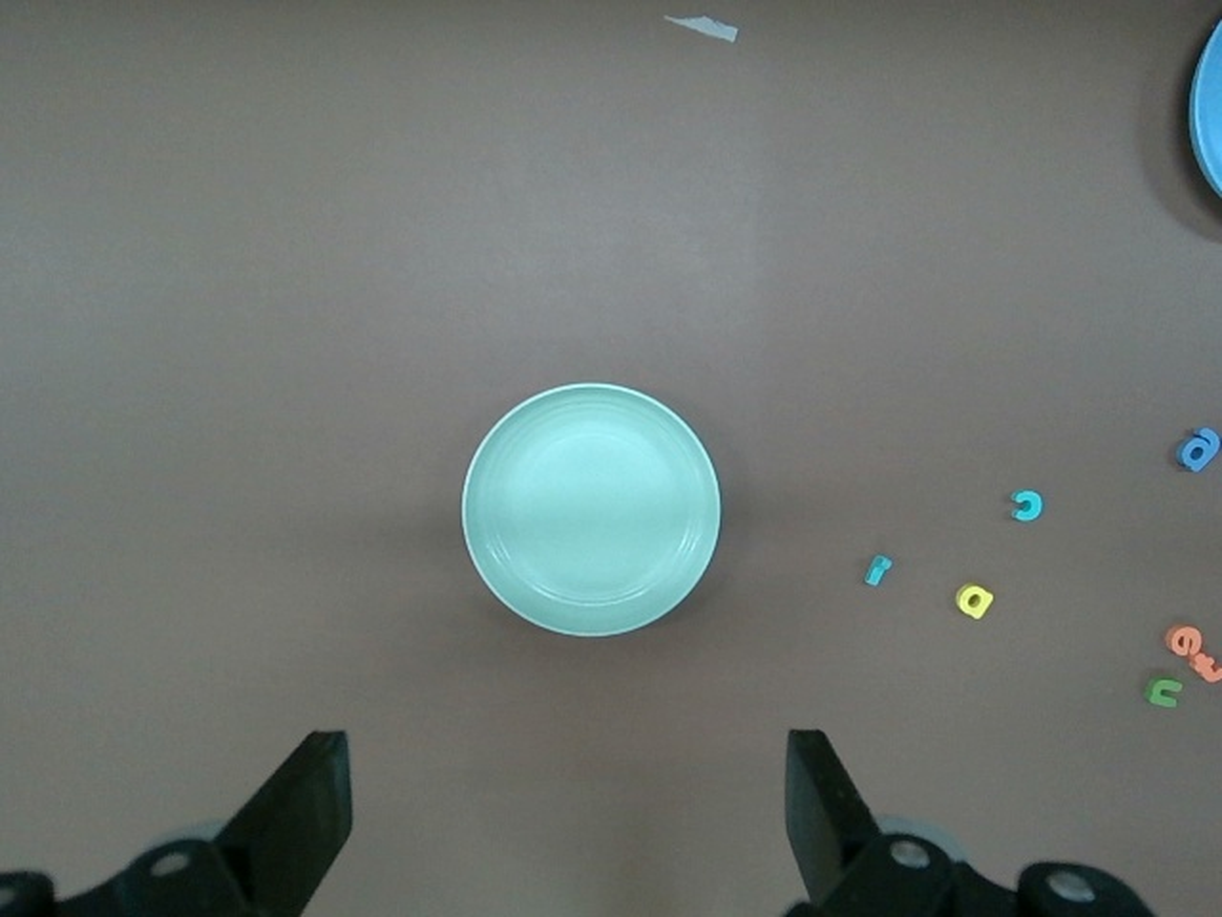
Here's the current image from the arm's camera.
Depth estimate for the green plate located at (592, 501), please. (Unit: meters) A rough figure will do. 0.59
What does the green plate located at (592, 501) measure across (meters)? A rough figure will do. 0.20
